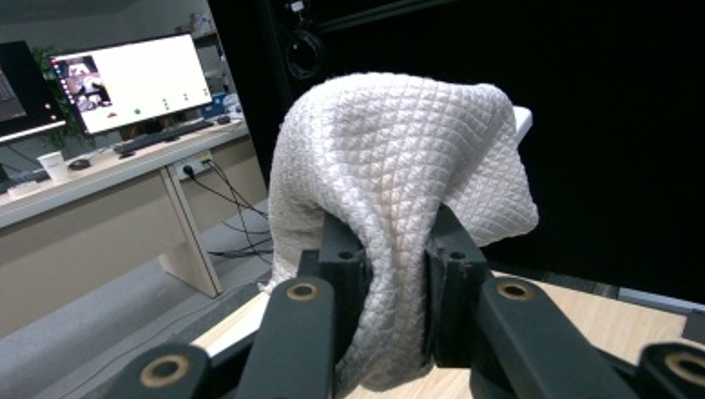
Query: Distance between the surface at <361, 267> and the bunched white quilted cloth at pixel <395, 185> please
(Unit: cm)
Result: 2.2 cm
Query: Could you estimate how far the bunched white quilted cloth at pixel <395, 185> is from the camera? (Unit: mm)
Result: 91 mm
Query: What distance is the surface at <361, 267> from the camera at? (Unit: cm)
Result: 8.1 cm
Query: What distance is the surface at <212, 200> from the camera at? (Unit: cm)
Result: 180.1 cm
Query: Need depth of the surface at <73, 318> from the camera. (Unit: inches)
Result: 77.7 in
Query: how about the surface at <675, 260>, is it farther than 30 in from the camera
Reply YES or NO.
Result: YES
